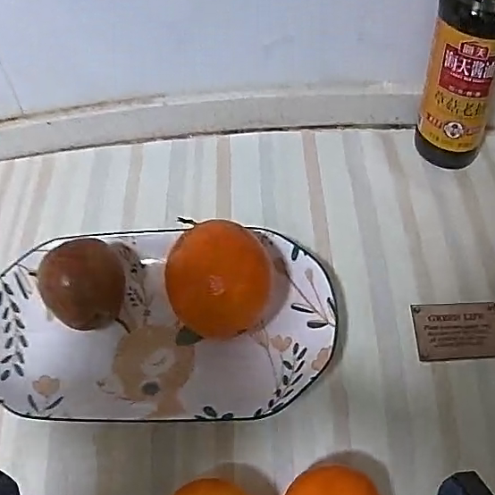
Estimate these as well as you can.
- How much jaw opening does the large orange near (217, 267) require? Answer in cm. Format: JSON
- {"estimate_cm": 7.1}
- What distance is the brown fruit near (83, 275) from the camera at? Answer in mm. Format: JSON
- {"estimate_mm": 380}
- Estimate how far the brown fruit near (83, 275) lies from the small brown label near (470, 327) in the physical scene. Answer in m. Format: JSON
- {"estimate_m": 0.294}
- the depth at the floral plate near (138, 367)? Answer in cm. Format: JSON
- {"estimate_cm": 40.4}
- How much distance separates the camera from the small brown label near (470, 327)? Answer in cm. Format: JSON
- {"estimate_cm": 40.3}
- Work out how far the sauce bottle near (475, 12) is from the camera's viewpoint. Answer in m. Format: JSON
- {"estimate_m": 0.339}
